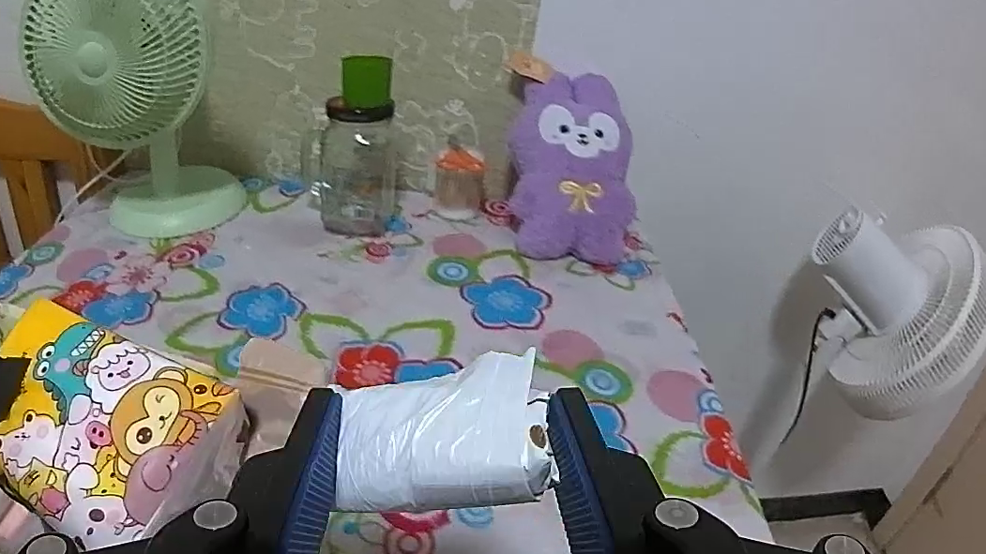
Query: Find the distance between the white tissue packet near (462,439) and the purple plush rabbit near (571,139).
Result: 0.529 meters
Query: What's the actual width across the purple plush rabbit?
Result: 0.119 meters
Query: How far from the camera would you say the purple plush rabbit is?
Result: 0.589 meters
